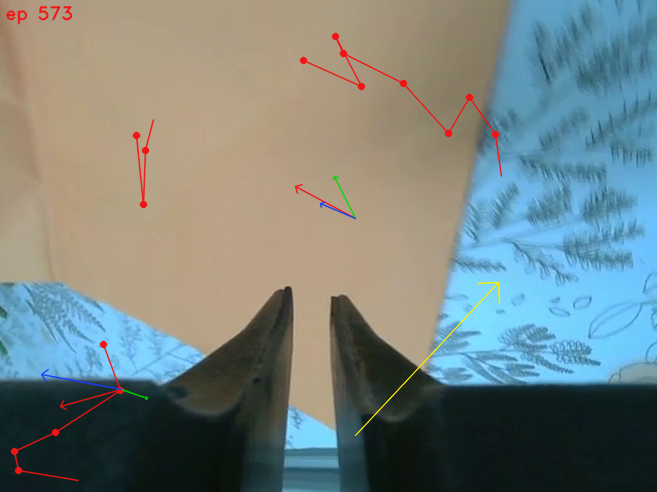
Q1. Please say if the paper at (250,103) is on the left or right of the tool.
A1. left

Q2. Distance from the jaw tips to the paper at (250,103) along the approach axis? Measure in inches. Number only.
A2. 4.1

